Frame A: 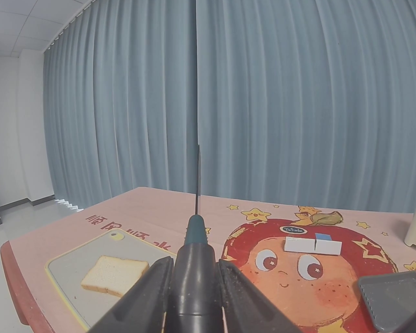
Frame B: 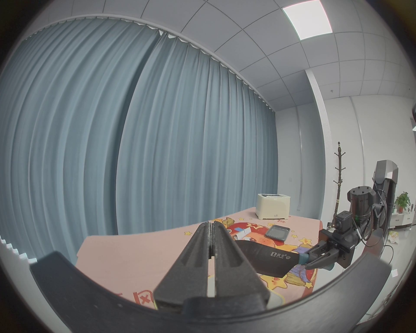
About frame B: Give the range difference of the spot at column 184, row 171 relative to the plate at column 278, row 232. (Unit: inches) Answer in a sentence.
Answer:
The spot at column 184, row 171 is 25.2 inches farther back.
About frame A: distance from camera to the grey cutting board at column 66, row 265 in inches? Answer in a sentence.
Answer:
I'd estimate 8.8 inches.
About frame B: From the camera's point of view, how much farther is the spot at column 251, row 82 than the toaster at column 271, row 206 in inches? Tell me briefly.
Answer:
Just about 47.1 inches.
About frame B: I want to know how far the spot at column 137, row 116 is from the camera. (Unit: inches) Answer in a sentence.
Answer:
The depth is 32.6 inches.
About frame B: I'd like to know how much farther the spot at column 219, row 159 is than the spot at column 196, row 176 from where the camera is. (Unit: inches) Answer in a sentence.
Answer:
My estimate is 8.7 inches.
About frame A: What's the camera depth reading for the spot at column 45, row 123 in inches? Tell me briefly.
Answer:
About 80.8 inches from the camera.
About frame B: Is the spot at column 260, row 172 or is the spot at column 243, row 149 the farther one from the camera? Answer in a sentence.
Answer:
The spot at column 260, row 172 is further away.
